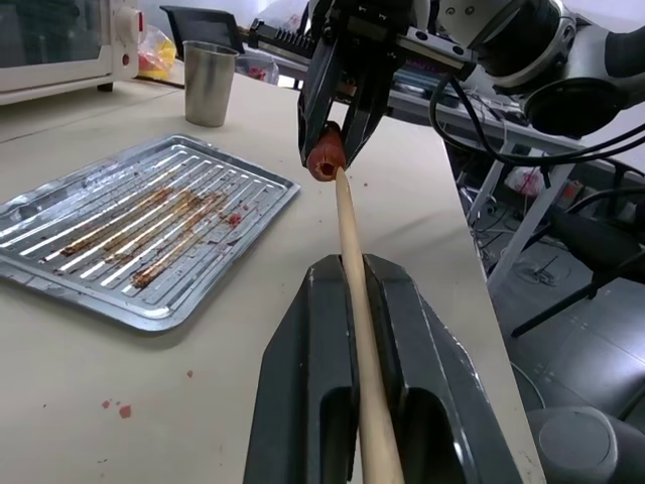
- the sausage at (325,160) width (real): 15 mm
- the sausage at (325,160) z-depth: 167 mm
